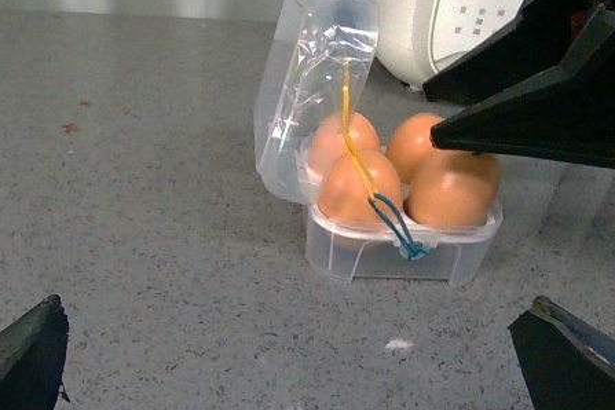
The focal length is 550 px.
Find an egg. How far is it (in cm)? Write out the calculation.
Position in the image: (454, 185)
Opposite edges: (410, 184), (496, 193)
Apparent size = √((496 − 410)² + (193 − 184)²) = 86 px
Real size ≈ 4.1 cm
Depth = focal length × real size ÷ apparent size = 550 × 4.1 ÷ 86 = 26.2 cm
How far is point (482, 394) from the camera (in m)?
0.228
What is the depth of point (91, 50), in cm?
61.4
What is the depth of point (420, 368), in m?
0.239
